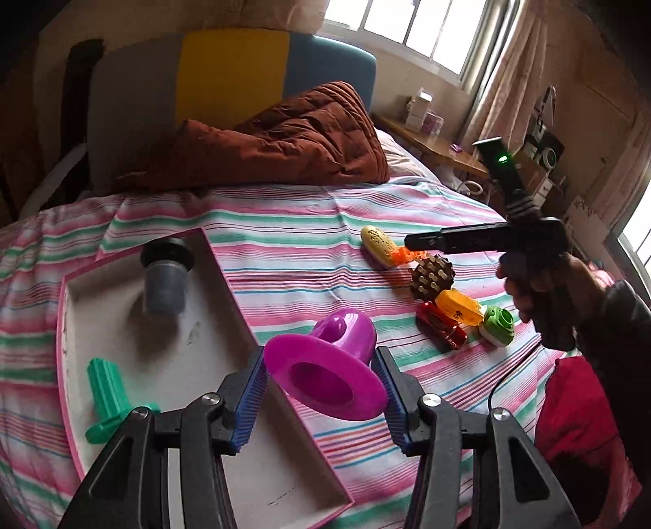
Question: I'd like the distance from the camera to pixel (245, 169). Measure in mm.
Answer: 336

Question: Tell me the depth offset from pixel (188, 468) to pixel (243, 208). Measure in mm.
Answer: 294

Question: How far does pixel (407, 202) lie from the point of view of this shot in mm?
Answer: 471

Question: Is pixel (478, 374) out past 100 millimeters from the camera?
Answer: yes

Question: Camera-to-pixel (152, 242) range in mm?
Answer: 190

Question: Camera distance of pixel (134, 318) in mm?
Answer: 194

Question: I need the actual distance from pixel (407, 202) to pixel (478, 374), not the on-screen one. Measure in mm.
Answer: 355

